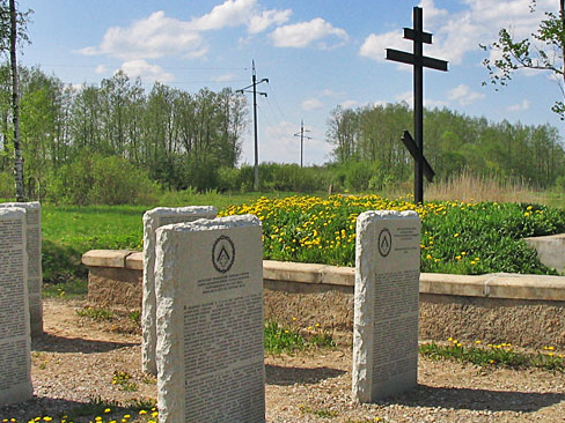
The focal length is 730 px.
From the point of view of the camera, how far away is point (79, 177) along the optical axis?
25823 mm

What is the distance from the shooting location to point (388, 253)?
5.84 meters

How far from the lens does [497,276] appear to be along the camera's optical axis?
22.9 ft

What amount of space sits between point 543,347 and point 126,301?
510cm

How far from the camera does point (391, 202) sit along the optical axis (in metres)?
11.6

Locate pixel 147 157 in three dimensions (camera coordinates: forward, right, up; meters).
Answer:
(37.54, -6.80, 2.74)

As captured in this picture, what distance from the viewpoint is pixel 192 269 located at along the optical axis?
429 cm

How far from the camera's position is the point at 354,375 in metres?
5.78

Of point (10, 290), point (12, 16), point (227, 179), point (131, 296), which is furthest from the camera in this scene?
point (227, 179)

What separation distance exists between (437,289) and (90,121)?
33799 mm

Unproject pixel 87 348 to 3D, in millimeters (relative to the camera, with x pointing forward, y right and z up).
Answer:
(8059, -2080, -1464)

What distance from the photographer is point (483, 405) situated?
5.59 m

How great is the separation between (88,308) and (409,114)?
3132cm

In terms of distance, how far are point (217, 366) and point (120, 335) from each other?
14.8ft

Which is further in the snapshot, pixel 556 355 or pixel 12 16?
pixel 12 16

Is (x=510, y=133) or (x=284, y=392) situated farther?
(x=510, y=133)

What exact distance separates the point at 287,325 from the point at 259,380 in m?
3.29

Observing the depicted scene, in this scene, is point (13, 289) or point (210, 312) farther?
point (13, 289)

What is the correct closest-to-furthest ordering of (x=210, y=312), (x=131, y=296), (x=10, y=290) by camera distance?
(x=210, y=312) → (x=10, y=290) → (x=131, y=296)

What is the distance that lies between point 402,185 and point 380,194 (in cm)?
368

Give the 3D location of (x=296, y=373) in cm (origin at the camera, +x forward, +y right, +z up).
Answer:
(676, 14, -148)

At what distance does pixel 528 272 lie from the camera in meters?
8.07

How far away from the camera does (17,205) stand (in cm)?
715
